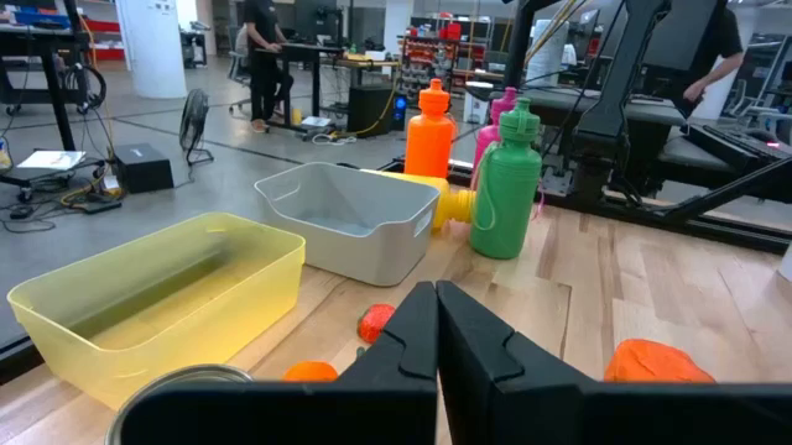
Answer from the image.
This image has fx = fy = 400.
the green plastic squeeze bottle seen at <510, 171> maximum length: 7.6in
